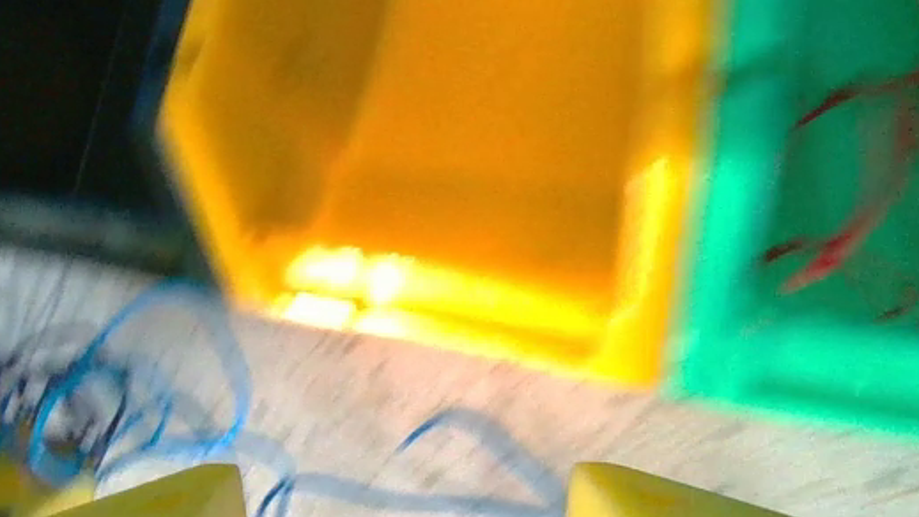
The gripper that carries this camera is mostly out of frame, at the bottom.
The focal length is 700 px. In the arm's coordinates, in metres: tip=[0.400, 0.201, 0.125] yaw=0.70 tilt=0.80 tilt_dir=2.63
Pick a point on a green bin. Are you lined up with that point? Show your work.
Green bin: pixel (709, 270)
Where the gripper would land if lowered straight down: (543, 466)
Gap right in the image ≈ 0.045 m
Gap up in the image ≈ 0.038 m
Image right, in the arm's axes = (cos(yaw), sin(yaw)) = (cos(0.70), sin(0.70)) = (0.765, 0.644)
Image up, in the arm's axes = (-sin(yaw), cos(yaw)) = (-0.644, 0.765)
Move = gap right × image right + gap up × image up = 0.045 × (0.765, 0.644) + 0.038 × (-0.644, 0.765) = (0.010, 0.058) m
Target = tip + move = (0.400, 0.201) + (0.010, 0.058) = (0.410, 0.259) m
Length of the move = √(0.010² + 0.058²) = 0.059 m
Lined up (within 0.02 m)? 0.059 ≥ 0.02, so no
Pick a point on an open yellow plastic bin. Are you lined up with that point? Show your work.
Open yellow plastic bin: pixel (323, 41)
Where the gripper would land if lowered straight down: (543, 466)
Gap right in the image ≈ -0.051 m
Gap up in the image ≈ 0.124 m
Image right, in the arm's axes = (cos(yaw), sin(yaw)) = (cos(0.70), sin(0.70)) = (0.765, 0.644)
Image up, in the arm's axes = (-sin(yaw), cos(yaw)) = (-0.644, 0.765)
Move = gap right × image right + gap up × image up = -0.051 × (0.765, 0.644) + 0.124 × (-0.644, 0.765) = (-0.119, 0.062) m
Target = tip + move = (0.400, 0.201) + (-0.119, 0.062) = (0.281, 0.263) m
Length of the move = √((-0.119)² + 0.062²) = 0.134 m
Lined up (within 0.02 m)? 0.134 ≥ 0.02, so no
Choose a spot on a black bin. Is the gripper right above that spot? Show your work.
Black bin: pixel (39, 4)
Where the gripper would land if lowered straight down: (543, 466)
Gap right in the image ≈ -0.167 m
Gap up in the image ≈ 0.165 m
Image right, in the arm's axes = (cos(yaw), sin(yaw)) = (cos(0.70), sin(0.70)) = (0.765, 0.644)
Image up, in the arm's axes = (-sin(yaw), cos(yaw)) = (-0.644, 0.765)
Move = gap right × image right + gap up × image up = -0.167 × (0.765, 0.644) + 0.165 × (-0.644, 0.765) = (-0.234, 0.019) m
Target = tip + move = (0.400, 0.201) + (-0.234, 0.019) = (0.166, 0.220) m
Length of the move = √((-0.234)² + 0.019²) = 0.235 m
Lined up (within 0.02 m)? 0.235 ≥ 0.02, so no
